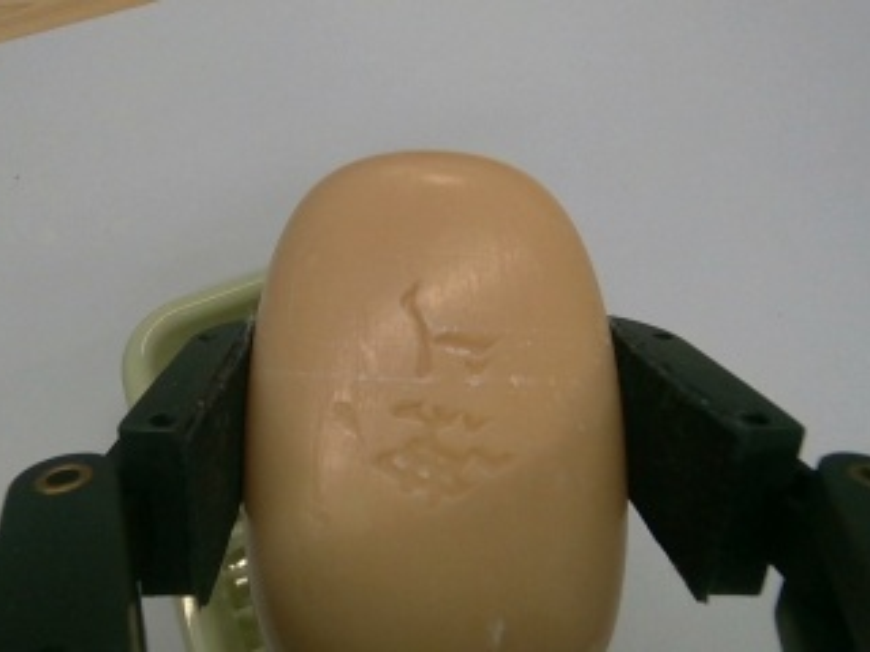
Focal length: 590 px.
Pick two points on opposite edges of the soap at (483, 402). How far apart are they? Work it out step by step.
Actual size ≈ 5.2 cm
Endpoints: (248, 402), (618, 402)
Size in pixels = 618 - 248 = 370 px
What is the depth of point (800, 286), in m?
0.20
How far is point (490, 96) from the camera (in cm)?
24.8
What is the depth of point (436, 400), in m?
0.08
